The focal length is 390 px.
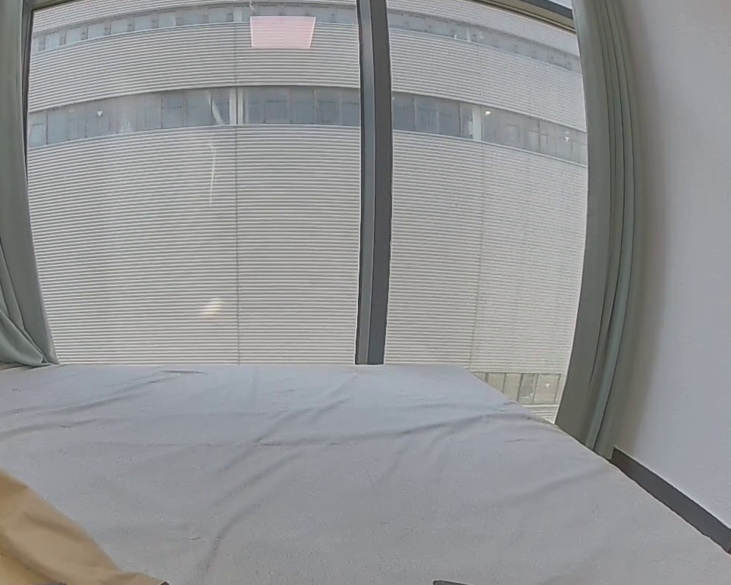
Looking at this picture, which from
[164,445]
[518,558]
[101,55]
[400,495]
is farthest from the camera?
[101,55]

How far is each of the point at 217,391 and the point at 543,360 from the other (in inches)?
56.38

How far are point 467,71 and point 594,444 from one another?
1.628 meters

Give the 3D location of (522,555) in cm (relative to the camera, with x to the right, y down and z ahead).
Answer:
(24.1, 34.0, 46.8)

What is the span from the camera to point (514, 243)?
170.4 centimetres

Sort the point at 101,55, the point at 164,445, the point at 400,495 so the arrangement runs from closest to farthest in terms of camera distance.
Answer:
the point at 400,495
the point at 164,445
the point at 101,55

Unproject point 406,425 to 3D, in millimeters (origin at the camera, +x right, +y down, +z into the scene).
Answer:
(108, 308, 921)

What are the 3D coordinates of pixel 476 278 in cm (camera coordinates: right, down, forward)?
(45.3, -6.6, 166.7)

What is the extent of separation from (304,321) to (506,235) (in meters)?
0.908

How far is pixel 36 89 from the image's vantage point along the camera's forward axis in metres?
1.228

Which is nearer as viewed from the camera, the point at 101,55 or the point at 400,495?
the point at 400,495

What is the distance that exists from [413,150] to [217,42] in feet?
2.926

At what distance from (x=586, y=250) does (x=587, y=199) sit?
222 mm

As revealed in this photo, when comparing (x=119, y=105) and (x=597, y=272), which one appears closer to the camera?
(x=119, y=105)

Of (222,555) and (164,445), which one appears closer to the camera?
(222,555)

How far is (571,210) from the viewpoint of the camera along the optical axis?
5.785 feet

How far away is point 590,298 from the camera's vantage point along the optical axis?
5.383ft

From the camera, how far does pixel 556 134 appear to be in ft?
5.698

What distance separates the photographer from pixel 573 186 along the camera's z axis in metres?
1.762

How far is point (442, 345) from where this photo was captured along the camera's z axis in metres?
1.645

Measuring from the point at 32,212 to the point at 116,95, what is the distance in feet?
1.918

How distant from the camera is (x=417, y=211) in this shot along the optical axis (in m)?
1.588

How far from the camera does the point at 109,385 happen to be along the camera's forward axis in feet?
3.301
